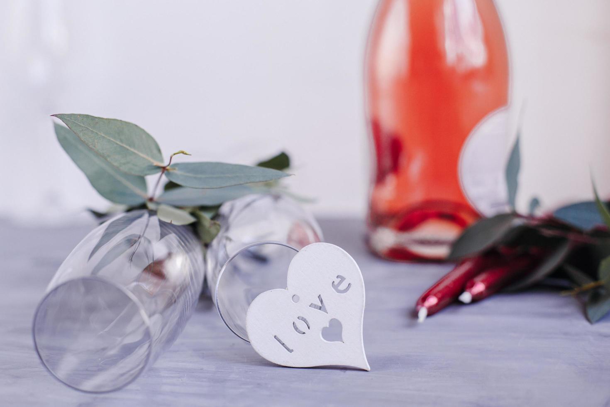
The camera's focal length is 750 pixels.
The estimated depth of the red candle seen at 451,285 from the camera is 481mm.
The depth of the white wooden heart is 378mm.
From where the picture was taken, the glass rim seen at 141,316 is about 335mm away.
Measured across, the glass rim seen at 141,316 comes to 53mm.
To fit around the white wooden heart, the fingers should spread 66mm.
